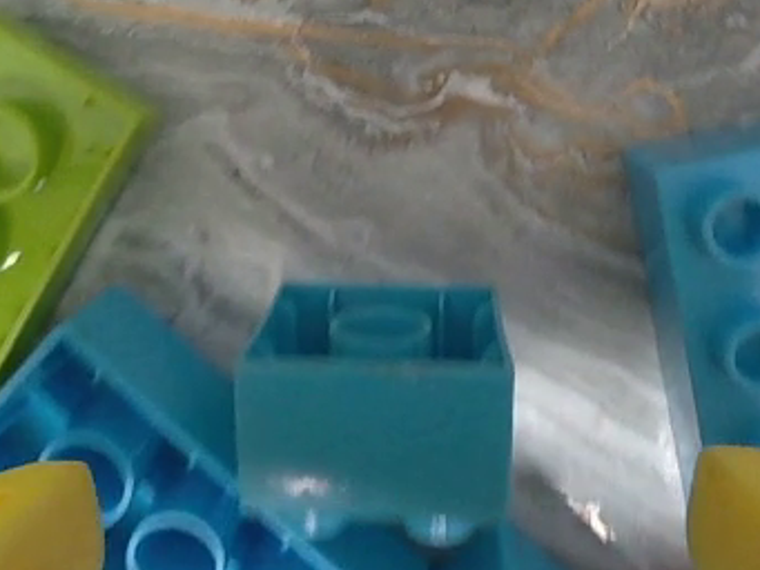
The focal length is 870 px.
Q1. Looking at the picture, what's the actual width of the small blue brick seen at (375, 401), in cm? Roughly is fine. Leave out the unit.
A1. 3

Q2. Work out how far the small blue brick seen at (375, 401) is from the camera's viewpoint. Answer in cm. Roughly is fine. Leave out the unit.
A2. 10

